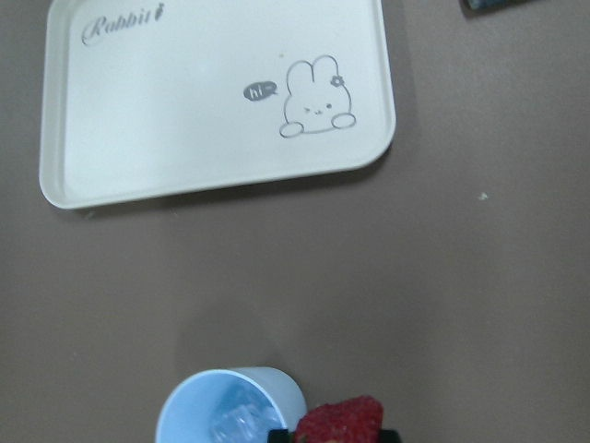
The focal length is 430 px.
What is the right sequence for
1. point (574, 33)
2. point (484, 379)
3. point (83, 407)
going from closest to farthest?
point (484, 379) → point (574, 33) → point (83, 407)

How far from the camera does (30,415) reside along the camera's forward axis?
0.349 m

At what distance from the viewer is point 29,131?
0.402 meters

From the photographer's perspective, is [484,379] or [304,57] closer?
[484,379]

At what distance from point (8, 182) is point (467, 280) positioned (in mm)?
407

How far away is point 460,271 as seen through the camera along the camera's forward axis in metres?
0.288

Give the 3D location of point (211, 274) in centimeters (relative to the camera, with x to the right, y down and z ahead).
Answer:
(-6.6, 4.2, 33.2)

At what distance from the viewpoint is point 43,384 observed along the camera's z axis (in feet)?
1.152

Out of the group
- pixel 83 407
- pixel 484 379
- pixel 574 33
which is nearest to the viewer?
pixel 484 379

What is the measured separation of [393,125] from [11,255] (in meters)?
0.348

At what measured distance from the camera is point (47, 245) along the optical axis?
14.72 inches

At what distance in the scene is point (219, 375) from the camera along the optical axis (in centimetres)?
24.2

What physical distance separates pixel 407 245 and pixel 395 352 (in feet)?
0.242

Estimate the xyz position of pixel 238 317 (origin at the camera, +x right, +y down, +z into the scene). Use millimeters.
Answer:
(-43, 73, 320)

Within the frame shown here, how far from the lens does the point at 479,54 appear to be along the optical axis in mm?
311

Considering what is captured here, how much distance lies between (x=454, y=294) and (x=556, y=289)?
0.062 meters

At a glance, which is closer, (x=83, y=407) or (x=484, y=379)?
(x=484, y=379)

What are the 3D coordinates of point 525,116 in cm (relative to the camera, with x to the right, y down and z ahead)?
(16.0, -7.2, 29.6)

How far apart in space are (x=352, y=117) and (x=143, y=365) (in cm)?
25.1

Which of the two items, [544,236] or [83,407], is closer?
[544,236]

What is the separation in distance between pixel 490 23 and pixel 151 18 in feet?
0.944

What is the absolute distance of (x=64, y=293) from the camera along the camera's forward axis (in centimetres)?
36.1

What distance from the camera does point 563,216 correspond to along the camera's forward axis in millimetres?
279
